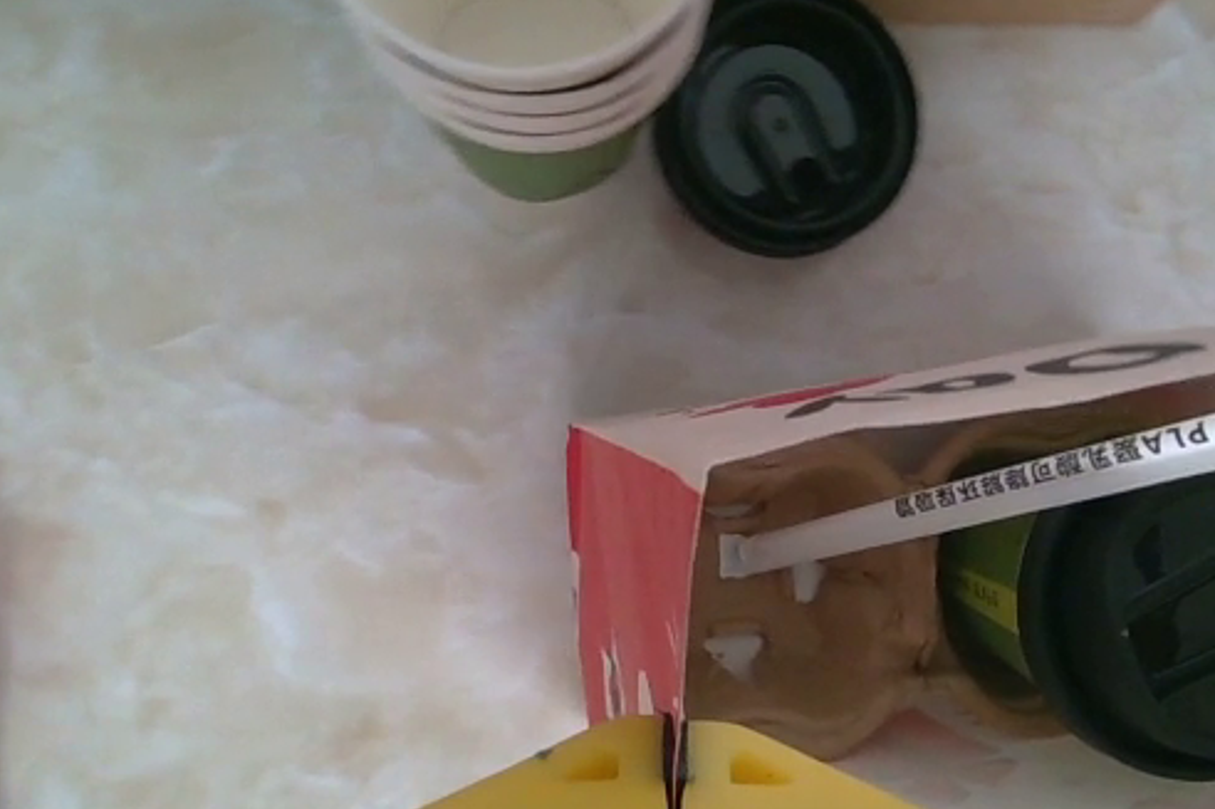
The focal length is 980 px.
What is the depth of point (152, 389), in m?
0.335
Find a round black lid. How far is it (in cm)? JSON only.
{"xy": [788, 129], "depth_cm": 33.7}
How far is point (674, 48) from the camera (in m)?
0.219
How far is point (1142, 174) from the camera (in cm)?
37.2
